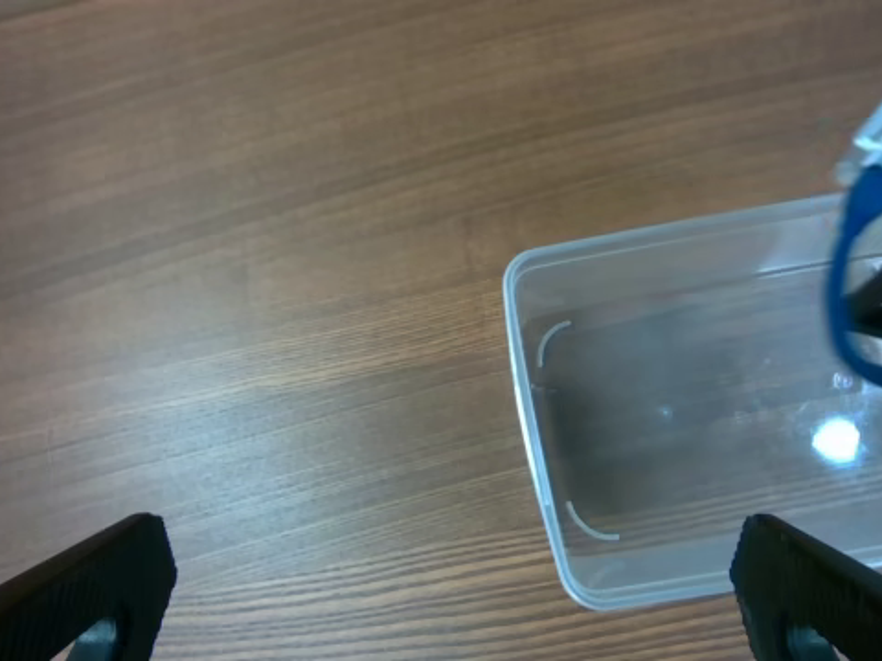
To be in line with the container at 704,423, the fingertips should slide 16.2 centimetres to the right.
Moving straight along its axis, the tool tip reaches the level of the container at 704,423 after 25.6 centimetres.
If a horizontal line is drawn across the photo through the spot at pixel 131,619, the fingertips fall above it.
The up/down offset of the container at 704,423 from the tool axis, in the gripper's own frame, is 15.4 centimetres down.
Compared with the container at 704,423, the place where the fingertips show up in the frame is lower.
